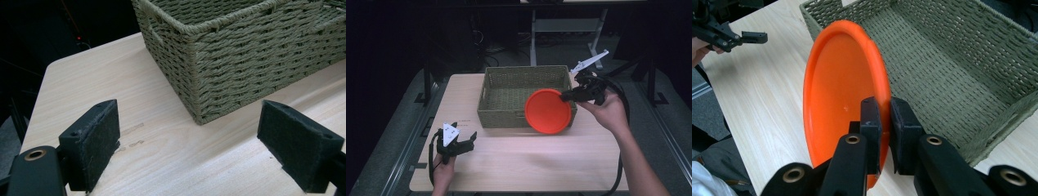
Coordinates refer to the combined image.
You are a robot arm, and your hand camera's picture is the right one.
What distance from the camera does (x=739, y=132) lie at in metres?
0.364

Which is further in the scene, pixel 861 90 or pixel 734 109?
pixel 734 109

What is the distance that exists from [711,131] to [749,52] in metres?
1.042

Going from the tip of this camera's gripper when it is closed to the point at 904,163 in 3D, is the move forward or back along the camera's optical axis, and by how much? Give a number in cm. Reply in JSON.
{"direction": "back", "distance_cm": 3.7}

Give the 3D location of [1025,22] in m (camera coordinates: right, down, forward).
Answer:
(1.336, -0.628, 1.470)

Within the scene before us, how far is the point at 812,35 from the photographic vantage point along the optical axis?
392mm

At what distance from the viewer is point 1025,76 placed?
0.319m

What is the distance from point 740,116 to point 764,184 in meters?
0.158

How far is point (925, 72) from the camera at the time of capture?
39.3 centimetres

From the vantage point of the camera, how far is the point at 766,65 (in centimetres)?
43.2

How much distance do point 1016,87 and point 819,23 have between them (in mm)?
423

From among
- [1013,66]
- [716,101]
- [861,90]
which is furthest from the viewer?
[716,101]

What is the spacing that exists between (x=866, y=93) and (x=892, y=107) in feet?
0.260

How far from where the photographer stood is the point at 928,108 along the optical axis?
358mm

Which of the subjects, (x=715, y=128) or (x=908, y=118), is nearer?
(x=908, y=118)

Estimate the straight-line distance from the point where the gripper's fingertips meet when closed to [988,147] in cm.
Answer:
18.1

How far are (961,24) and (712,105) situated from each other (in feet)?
5.046

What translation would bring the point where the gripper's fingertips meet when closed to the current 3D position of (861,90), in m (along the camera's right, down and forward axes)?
(-0.012, -0.013, 0.064)

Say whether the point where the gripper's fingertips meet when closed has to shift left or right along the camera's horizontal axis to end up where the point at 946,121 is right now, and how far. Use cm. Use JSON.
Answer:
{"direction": "right", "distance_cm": 15.2}

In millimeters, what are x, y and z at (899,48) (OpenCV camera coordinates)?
(84, -118, 424)

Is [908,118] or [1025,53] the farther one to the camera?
[1025,53]

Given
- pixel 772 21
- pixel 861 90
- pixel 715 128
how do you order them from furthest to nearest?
pixel 715 128
pixel 772 21
pixel 861 90

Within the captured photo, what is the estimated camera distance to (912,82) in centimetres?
38.5

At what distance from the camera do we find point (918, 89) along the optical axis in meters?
0.377

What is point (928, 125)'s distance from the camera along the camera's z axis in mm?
343

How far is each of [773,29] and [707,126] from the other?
1110mm

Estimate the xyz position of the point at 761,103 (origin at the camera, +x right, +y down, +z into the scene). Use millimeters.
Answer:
(-227, 12, 390)
